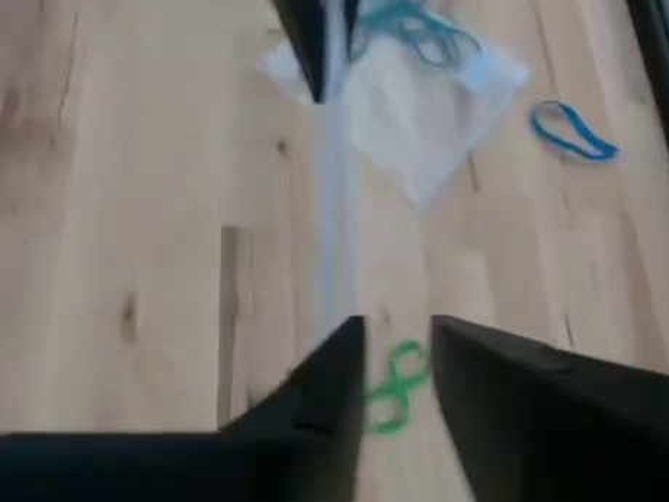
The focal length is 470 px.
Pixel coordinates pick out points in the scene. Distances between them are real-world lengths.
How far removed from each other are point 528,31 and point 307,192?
25.0cm

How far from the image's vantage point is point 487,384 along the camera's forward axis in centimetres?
7.5

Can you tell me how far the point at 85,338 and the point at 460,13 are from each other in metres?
0.37

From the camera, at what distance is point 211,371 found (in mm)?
270

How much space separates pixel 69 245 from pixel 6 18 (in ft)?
0.55

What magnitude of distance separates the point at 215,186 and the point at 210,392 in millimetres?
126

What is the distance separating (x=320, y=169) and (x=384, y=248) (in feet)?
0.23

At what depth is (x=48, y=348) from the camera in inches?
10.25

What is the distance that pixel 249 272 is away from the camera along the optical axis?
0.955 feet

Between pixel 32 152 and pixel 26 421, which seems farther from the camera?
pixel 32 152

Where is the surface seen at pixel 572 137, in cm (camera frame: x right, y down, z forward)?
(19.0, -9.0, 36.8)

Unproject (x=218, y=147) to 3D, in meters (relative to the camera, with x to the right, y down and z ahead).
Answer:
(-0.076, -0.068, 0.313)

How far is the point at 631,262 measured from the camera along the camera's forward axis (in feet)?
1.12

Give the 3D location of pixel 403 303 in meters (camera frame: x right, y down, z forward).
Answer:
(0.045, 0.034, 0.302)

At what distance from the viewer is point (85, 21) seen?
325 millimetres

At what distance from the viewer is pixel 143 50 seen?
1.069ft

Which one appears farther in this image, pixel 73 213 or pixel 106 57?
pixel 106 57

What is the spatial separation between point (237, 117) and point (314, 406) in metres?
0.29

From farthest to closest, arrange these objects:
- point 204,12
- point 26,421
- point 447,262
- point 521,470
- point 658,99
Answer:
1. point 658,99
2. point 204,12
3. point 447,262
4. point 26,421
5. point 521,470

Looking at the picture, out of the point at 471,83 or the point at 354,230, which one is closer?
the point at 354,230

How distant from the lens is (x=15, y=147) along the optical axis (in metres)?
0.29

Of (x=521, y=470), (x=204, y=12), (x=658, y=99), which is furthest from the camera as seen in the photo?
(x=658, y=99)

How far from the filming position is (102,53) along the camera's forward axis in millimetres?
320
